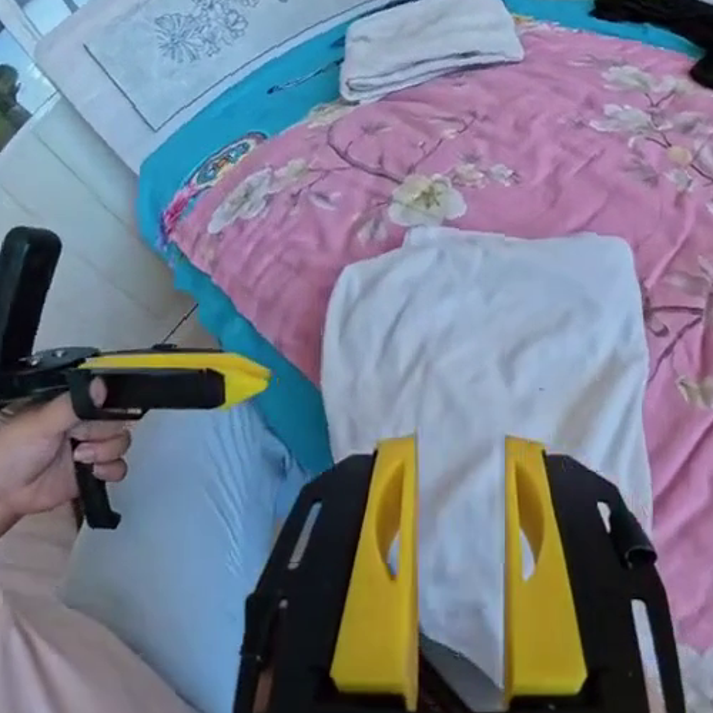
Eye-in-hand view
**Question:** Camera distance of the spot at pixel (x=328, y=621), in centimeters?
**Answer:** about 6.3 cm

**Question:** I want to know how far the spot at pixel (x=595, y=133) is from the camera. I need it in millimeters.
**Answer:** about 407 mm

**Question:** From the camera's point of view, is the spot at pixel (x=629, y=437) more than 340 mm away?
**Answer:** no

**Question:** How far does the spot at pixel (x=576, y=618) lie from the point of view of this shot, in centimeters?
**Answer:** about 5.2 cm

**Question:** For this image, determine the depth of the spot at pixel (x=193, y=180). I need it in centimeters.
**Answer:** about 79.5 cm

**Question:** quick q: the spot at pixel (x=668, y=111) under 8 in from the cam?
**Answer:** no

